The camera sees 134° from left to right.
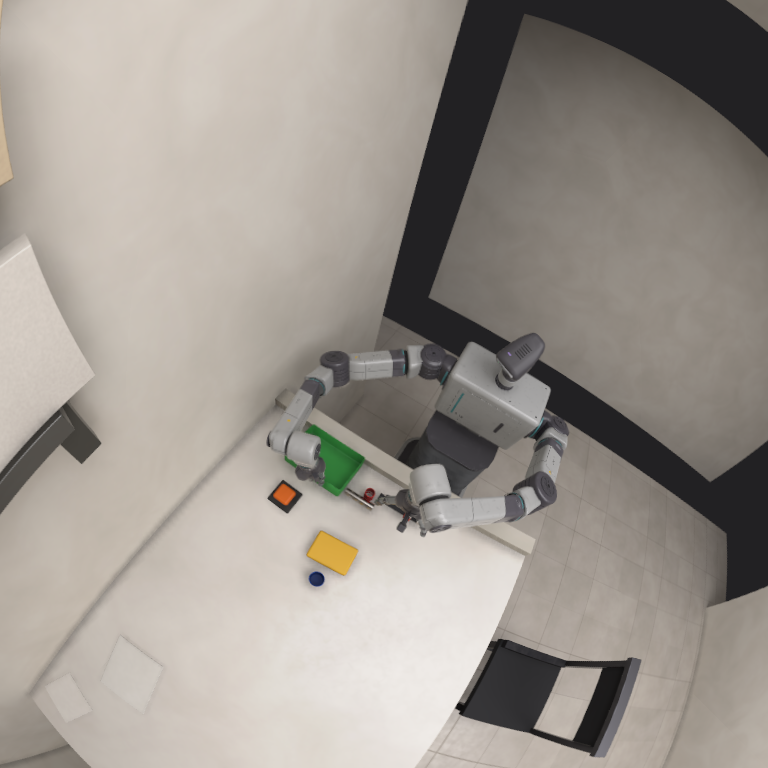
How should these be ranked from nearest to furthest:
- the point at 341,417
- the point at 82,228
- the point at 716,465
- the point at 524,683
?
1. the point at 82,228
2. the point at 524,683
3. the point at 341,417
4. the point at 716,465

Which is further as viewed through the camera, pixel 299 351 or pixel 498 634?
pixel 498 634

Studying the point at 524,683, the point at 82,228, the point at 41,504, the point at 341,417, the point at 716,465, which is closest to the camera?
the point at 82,228

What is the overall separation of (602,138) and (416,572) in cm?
296.8

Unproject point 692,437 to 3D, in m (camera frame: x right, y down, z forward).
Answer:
(3.492, 0.606, 2.510)

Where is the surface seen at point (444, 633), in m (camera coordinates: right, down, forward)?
(0.193, 0.797, 0.825)

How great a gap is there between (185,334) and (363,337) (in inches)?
46.83

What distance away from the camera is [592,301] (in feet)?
8.132

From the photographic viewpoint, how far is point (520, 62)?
4.826ft

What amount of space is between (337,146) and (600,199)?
2.337m

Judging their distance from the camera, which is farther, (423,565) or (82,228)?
(423,565)

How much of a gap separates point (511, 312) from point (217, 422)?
2863mm

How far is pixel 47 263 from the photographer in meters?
0.274

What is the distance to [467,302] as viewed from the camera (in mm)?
3216

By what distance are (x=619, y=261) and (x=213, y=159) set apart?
289.9 centimetres

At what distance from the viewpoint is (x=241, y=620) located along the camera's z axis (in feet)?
2.429

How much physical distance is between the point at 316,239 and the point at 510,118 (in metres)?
2.257

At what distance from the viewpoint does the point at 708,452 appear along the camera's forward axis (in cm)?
244.5

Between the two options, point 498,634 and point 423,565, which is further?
point 498,634

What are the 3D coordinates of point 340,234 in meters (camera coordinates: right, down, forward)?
(-0.144, -0.495, 1.002)

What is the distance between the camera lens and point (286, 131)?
0.546 metres

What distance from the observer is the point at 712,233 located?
145.0 centimetres

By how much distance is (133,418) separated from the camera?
1.954ft
